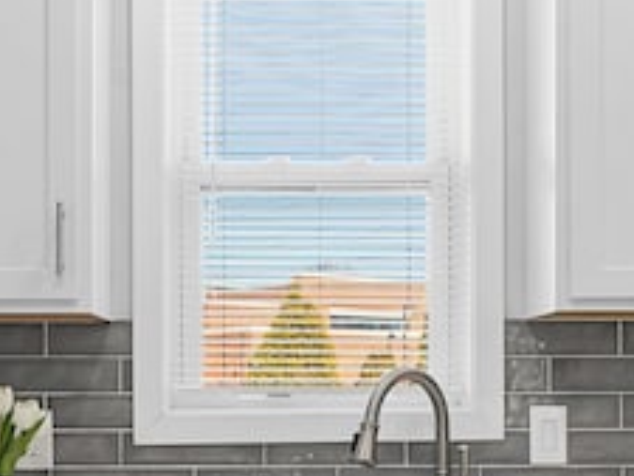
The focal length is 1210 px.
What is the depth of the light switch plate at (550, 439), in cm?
254.9
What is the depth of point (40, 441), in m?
2.541
